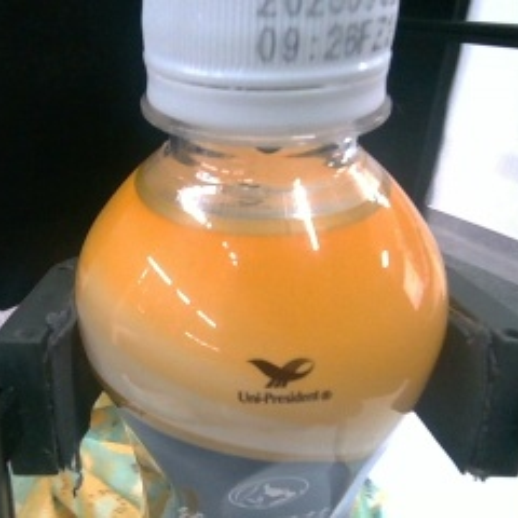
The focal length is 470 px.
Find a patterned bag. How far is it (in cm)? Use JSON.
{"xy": [106, 471], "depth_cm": 28.1}
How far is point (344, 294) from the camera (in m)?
0.06
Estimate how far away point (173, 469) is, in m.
0.08
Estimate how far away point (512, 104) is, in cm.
146.1
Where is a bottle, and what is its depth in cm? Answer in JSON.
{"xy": [257, 314], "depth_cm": 6.2}
